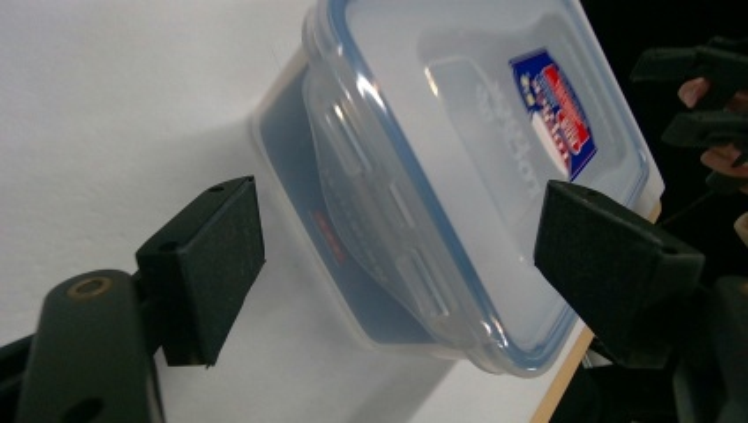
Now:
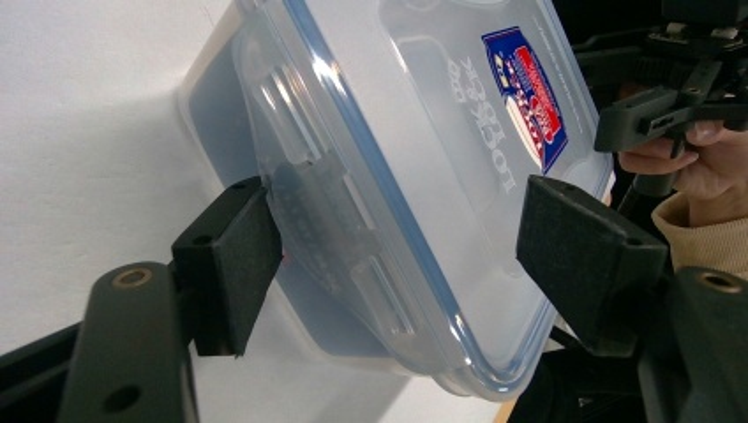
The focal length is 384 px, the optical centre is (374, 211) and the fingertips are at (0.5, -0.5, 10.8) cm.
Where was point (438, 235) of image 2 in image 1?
[469, 233]
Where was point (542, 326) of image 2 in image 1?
[567, 317]
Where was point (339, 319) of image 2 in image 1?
[387, 308]
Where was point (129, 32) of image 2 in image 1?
[214, 72]
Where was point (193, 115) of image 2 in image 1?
[264, 137]
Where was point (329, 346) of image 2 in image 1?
[376, 334]
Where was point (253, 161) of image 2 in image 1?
[315, 174]
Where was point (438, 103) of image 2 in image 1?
[467, 121]
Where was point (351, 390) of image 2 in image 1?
[397, 377]
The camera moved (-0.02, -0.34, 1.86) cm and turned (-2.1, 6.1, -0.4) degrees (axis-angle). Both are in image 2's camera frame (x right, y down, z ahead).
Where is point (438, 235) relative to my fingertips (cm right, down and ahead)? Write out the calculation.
Match in image 1: (469, 233)
Lens distortion: small
With the camera's turn undone = (469, 233) rotated by (2.1, -6.1, 0.4) degrees = (426, 219)
Shift in y = 219 − 235 = -16 px
Pixels from centre = 219 − 211 = 8 px
Depth = (focal length × move down − pixels from centre × move ahead) ÷ shift = (384 × (-0.34) − 8 × 1.86) ÷ (-16) = (-130.56 − 14.88) ÷ (-16) = -145.44 ÷ (-16) = 9.1 cm
Right of the camera = (x − centre x) × depth ÷ focal length = (438 − 374) × 9.1 ÷ 384 = 1.5 cm
Down from the camera = (y − centre y) × depth ÷ focal length = (235 − 211) × 9.1 ÷ 384 = 0.6 cm
From the fingertips = (right, down, depth) − fingertips = (1.5, 0.6, 9.1) − (0.5, -0.5, 10.8) = (1.0, 1.1, -1.7) cm
Between the fingers? yes
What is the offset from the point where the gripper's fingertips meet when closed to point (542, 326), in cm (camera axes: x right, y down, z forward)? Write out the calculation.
Match in image 1: (567, 317)
Lens distortion: small
With the camera's turn undone = (567, 317) rotated by (2.1, -6.1, 0.4) degrees = (516, 299)
Shift in y = 299 − 326 = -27 px
Pixels from centre = 299 − 211 = 88 px
Depth = (focal length × move down − pixels from centre × move ahead) ÷ shift = (384 × (-0.34) − 88 × 1.86) ÷ (-27) = (-130.56 − 163.68) ÷ (-27) = -294.24 ÷ (-27) = 10.9 cm
Right of the camera = (x − centre x) × depth ÷ focal length = (542 − 374) × 10.9 ÷ 384 = 4.8 cm
Down from the camera = (y − centre y) × depth ÷ focal length = (326 − 211) × 10.9 ÷ 384 = 3.3 cm
From the fingertips = (right, down, depth) − fingertips = (4.8, 3.3, 10.9) − (0.5, -0.5, 10.8) = (4.3, 3.8, 0.1) cm
Between the fingers? no
